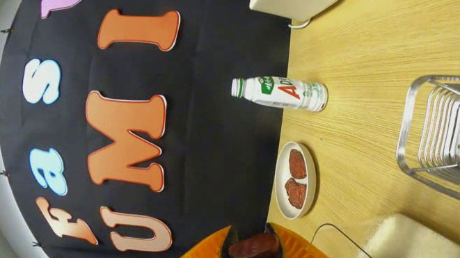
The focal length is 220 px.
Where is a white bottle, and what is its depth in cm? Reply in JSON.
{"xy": [279, 92], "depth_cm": 38.0}
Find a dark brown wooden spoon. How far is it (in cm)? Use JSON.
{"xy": [252, 246], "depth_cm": 10.3}
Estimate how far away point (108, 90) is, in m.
0.629
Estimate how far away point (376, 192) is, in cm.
25.8
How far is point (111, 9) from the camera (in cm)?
58.2
